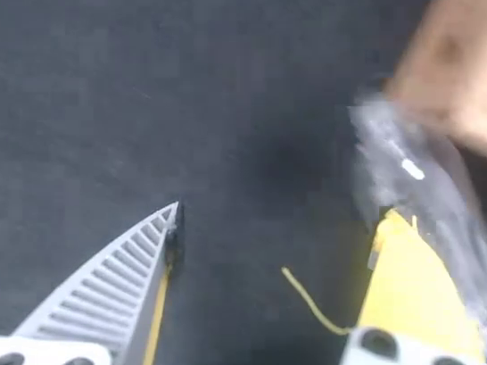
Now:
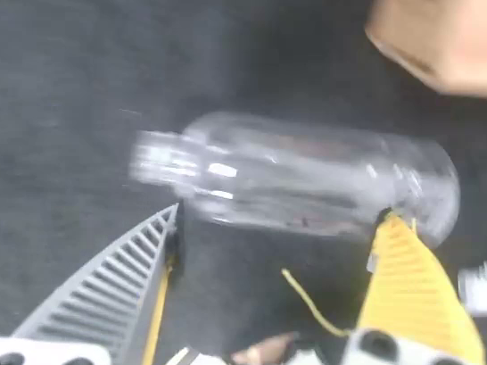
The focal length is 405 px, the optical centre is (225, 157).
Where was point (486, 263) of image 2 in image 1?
hidden
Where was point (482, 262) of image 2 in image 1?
hidden
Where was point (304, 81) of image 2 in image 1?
[311, 122]
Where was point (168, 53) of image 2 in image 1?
[202, 59]
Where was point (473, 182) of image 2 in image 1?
hidden
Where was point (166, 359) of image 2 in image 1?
out of view
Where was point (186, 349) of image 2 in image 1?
out of view
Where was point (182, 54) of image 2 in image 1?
[214, 64]
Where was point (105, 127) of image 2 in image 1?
[119, 108]
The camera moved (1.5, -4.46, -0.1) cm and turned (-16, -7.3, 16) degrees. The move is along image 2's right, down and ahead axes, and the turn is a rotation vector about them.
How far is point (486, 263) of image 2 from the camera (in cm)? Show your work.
Match in image 1: hidden, so can't triangulate
Depth ≈ 20.0 cm
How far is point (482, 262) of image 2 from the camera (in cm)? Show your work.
Match in image 1: hidden, so can't triangulate
Depth ≈ 20.0 cm
